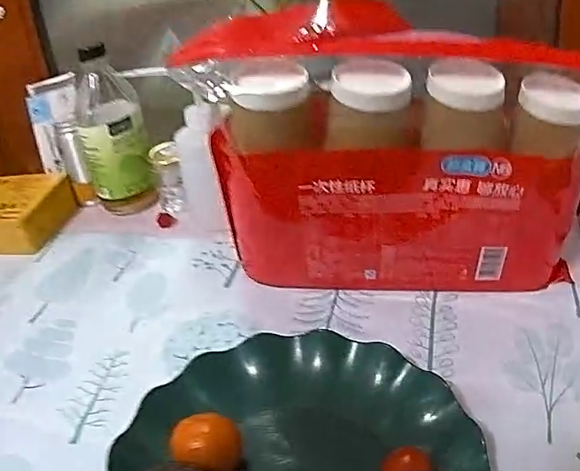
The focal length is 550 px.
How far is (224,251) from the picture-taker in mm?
530

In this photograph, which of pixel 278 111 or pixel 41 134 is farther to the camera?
pixel 41 134

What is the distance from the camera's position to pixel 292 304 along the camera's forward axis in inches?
18.02

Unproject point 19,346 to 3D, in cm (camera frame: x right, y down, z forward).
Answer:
(-25.1, 9.2, 44.8)

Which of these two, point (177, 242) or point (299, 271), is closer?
point (299, 271)

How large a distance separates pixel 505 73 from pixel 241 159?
0.645 feet

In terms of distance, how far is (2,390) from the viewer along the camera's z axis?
0.407m

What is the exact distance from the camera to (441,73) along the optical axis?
354 millimetres

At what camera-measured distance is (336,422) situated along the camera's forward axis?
34.8 centimetres

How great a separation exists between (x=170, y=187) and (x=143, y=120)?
3.22 inches

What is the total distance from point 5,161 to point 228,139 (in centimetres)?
153.3

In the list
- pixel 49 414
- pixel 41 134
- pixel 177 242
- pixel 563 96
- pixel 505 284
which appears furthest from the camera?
pixel 41 134

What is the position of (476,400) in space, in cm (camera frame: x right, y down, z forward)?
(13.5, 11.5, 35.9)

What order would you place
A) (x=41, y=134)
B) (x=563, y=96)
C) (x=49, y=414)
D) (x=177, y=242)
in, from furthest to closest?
(x=41, y=134) → (x=177, y=242) → (x=49, y=414) → (x=563, y=96)

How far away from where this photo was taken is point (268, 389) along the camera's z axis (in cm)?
37.2

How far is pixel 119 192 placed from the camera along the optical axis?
0.590 meters

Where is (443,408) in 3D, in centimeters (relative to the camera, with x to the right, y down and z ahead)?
(10.1, 11.1, 33.0)

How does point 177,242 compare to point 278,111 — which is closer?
point 278,111

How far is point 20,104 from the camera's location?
2.230 feet

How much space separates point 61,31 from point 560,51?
0.570 metres

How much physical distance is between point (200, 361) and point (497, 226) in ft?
0.805

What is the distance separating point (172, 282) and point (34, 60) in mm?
383

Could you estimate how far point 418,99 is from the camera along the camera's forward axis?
360 millimetres
